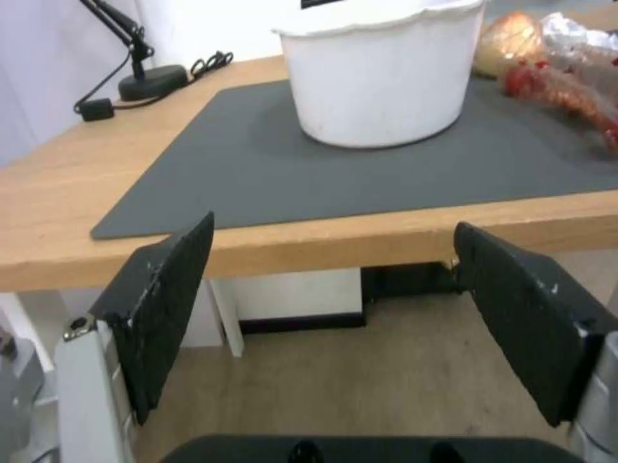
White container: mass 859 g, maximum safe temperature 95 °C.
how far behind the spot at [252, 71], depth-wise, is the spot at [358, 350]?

42.9 centimetres

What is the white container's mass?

859 g

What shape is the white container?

It is a rounded tub that narrows towards the bottom.

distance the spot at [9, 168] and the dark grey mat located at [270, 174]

45.4 centimetres

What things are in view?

White tub, grey mat, wooden table, black lamp, plastic-wrapped items, gripper fingers

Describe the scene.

A wooden table holds a dark grey mat with a large white tub on it. A black lamp base with a cable sits at the back left, and some plastic-wrapped items lie at the right. Two black gripper fingers reach in from the sides, with the floor visible under the table.

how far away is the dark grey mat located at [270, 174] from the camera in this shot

33.1 centimetres

